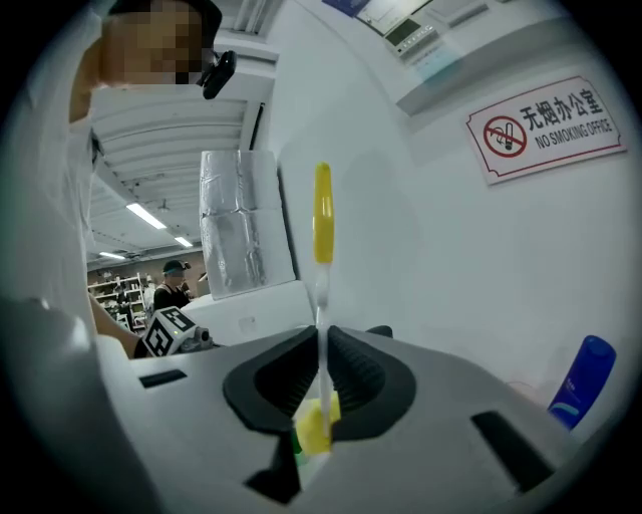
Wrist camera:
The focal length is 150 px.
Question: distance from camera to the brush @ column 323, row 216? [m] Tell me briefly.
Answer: Estimated at 0.117 m.

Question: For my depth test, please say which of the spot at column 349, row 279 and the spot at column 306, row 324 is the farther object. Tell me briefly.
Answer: Probably the spot at column 306, row 324.

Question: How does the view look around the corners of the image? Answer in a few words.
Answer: Dark, with curved fisheye edges

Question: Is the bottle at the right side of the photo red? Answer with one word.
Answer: No

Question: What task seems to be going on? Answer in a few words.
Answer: Gripping a thin yellow-and-white tool

